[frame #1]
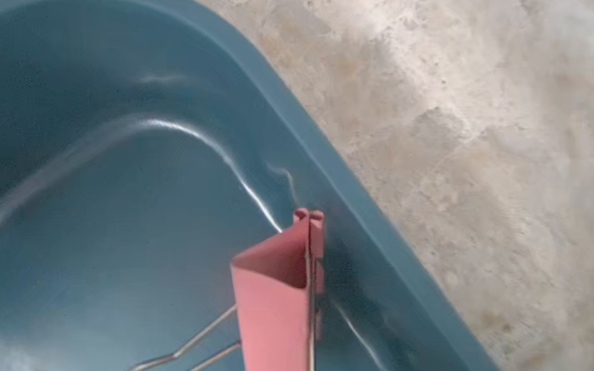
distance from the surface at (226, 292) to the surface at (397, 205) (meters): 0.068
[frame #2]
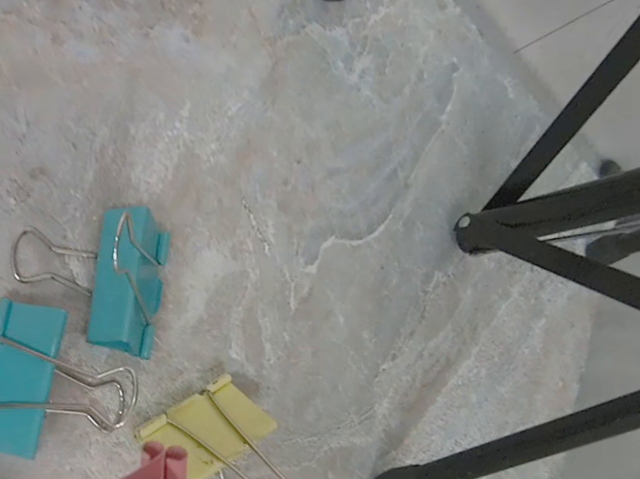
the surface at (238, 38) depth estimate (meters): 0.311
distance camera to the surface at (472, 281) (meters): 0.405
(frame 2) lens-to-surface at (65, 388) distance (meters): 0.219
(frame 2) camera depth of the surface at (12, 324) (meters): 0.201
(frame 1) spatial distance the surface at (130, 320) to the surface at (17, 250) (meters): 0.043
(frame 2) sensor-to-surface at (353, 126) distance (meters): 0.356
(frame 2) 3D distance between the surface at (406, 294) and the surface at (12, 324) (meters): 0.222
